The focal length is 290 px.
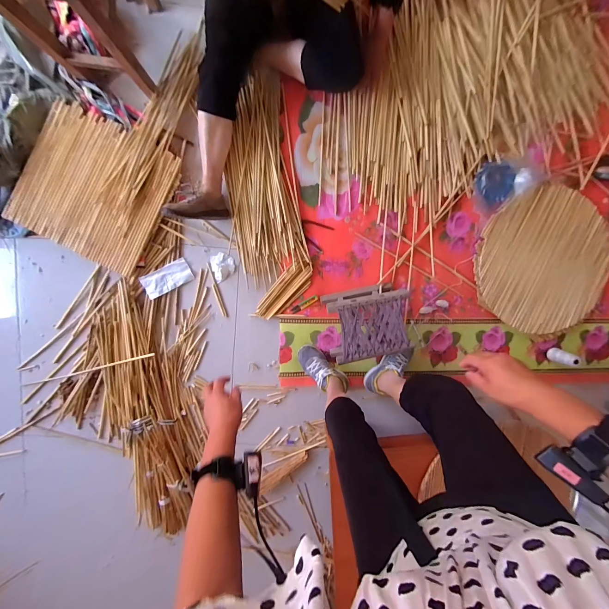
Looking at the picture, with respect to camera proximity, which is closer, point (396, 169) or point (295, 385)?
point (396, 169)

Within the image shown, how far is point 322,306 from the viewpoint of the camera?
1.13m

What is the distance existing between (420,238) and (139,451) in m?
1.35

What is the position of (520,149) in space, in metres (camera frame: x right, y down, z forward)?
(0.776, -0.560, 1.059)

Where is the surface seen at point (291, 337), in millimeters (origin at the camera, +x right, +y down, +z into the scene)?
(-51, 127, 1148)

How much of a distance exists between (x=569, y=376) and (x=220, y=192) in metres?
1.58

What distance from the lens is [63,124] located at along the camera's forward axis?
96.3 cm

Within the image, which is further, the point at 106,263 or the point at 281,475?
the point at 281,475

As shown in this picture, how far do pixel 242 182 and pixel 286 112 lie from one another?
0.29 meters

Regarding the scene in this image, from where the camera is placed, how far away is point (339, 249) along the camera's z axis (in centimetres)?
111.1

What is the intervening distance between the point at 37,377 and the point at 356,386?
1261 millimetres

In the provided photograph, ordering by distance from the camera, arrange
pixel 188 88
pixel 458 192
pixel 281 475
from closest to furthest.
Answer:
pixel 188 88
pixel 458 192
pixel 281 475

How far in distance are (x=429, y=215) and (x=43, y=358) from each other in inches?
61.18

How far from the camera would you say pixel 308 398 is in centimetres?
119.6

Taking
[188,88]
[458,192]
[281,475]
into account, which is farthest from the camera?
[281,475]

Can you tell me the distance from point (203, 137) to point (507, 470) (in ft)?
3.79

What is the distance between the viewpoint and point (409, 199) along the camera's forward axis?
3.580 feet

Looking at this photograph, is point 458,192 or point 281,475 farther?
point 281,475

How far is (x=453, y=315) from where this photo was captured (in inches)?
45.60

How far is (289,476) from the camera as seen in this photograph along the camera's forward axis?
1.23 metres

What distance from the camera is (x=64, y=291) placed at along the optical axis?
3.785 ft

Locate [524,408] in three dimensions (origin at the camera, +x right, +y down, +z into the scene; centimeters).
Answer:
(31.4, 14.9, 41.9)

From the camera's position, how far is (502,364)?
44.8cm
